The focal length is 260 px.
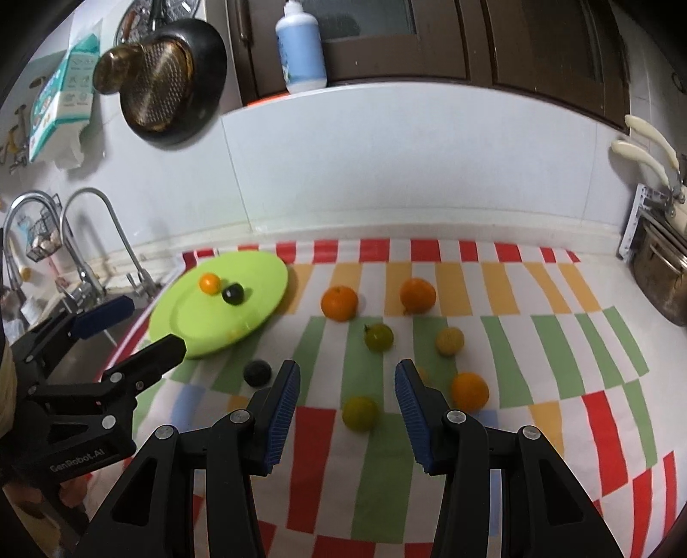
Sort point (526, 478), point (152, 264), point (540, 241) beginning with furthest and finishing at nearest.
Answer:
point (152, 264) > point (540, 241) > point (526, 478)

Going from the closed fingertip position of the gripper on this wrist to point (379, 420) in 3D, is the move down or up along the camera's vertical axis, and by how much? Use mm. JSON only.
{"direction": "down", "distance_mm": 66}

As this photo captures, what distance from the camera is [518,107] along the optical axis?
0.236 m

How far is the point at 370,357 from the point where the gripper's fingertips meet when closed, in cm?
12.6

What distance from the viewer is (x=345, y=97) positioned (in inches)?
10.69

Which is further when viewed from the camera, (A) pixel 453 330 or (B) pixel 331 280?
(B) pixel 331 280

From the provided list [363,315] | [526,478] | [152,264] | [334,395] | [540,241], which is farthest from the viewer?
[152,264]

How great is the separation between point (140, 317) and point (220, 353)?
22.0 cm

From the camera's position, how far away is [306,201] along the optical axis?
379mm

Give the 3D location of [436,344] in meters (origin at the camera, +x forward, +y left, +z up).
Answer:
(0.241, -0.084, -0.047)

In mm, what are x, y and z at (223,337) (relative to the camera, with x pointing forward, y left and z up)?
(279, 144, -48)

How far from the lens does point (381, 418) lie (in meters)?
0.201

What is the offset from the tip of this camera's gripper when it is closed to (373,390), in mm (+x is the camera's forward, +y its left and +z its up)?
(93, -21, -48)

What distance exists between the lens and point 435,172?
1.072 ft

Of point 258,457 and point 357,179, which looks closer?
point 258,457

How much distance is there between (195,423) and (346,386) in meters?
0.155

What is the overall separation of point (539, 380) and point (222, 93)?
1.749ft

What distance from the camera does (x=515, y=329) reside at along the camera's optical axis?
24.9 centimetres

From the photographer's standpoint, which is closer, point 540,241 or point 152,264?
point 540,241

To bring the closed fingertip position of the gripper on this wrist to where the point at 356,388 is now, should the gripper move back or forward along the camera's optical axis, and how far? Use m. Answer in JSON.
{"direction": "forward", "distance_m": 0.097}

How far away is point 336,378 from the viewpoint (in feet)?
0.778

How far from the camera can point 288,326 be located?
0.297 metres

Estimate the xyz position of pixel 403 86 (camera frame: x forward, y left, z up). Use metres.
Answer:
(0.253, -0.070, 0.265)

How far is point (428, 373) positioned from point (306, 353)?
0.122m

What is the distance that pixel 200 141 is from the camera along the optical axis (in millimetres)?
316

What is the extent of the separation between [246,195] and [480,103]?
0.372 metres

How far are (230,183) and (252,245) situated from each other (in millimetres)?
110
